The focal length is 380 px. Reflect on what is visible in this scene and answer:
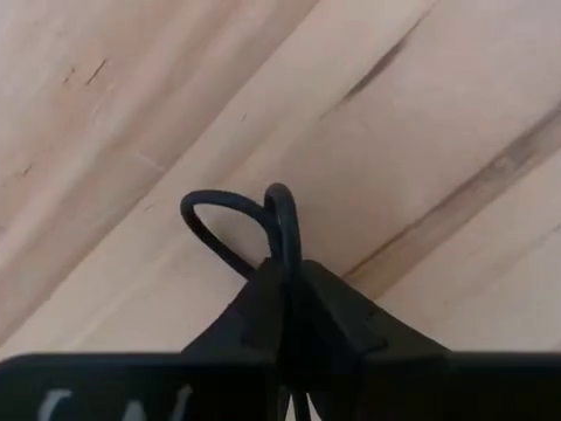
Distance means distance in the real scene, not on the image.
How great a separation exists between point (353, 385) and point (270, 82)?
69mm

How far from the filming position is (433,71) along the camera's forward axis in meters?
0.090

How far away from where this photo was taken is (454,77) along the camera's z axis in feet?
0.297

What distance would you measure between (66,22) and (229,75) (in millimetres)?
44

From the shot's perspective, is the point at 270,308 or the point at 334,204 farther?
the point at 334,204

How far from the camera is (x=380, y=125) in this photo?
94 mm

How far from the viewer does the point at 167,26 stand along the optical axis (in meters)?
0.091

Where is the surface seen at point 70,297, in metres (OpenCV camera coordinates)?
(-0.064, 0.026, 0.111)

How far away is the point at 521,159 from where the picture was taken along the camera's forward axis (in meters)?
0.094

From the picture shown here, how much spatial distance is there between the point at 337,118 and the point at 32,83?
8.1 centimetres

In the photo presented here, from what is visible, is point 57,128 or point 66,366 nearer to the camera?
point 66,366

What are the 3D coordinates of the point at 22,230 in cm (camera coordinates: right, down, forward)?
(-7.6, 0.6, 10.7)

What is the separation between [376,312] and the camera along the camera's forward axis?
0.075 metres

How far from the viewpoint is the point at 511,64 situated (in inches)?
3.51

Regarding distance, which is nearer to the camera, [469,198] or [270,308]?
[270,308]

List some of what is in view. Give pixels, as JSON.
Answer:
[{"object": "thin black cable", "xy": [233, 222]}]

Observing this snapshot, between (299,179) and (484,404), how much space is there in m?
0.068

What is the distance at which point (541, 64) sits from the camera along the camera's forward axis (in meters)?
0.089
